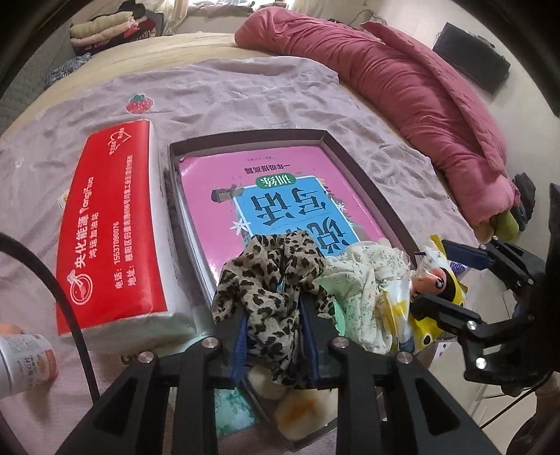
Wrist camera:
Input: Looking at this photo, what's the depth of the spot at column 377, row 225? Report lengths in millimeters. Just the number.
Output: 255
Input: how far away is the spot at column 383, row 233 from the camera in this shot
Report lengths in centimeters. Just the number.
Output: 25.1
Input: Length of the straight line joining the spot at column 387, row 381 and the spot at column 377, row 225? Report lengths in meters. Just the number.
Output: 0.226
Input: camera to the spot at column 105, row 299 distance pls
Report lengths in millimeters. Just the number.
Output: 73
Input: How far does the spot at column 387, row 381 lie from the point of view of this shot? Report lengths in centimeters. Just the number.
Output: 6.0
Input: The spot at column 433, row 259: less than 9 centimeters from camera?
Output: No
